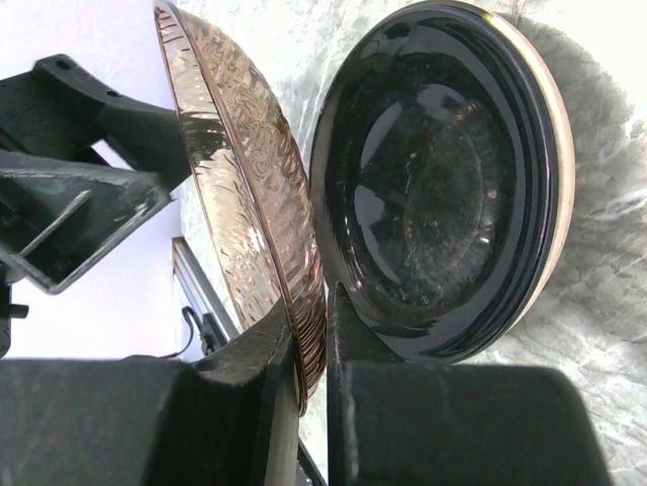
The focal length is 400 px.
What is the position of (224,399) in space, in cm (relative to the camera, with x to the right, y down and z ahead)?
(-1.1, 1.7, 4.3)

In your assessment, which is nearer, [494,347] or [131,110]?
[494,347]

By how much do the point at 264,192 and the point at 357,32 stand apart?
15.9 centimetres

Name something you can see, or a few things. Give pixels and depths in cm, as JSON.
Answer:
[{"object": "tan-rimmed plate", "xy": [560, 152], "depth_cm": 11.5}, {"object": "black plate", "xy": [435, 182], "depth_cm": 17.5}]

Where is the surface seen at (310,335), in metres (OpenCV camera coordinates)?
(-0.006, 0.026, 0.111)

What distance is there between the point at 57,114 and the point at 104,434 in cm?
25.8

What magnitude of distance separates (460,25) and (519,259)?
0.267 feet

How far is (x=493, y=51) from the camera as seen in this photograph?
0.413 ft

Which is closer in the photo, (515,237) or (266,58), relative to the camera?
(515,237)

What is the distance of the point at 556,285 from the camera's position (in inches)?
5.95

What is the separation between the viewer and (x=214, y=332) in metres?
0.55

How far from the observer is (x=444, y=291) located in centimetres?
17.2

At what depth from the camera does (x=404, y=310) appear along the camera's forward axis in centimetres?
19.0

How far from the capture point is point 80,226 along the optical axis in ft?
0.60

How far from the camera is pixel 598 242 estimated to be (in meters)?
0.14

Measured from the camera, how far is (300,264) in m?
0.11

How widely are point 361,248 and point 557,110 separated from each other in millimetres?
124

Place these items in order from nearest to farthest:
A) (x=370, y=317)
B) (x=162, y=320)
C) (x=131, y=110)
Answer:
1. (x=370, y=317)
2. (x=131, y=110)
3. (x=162, y=320)
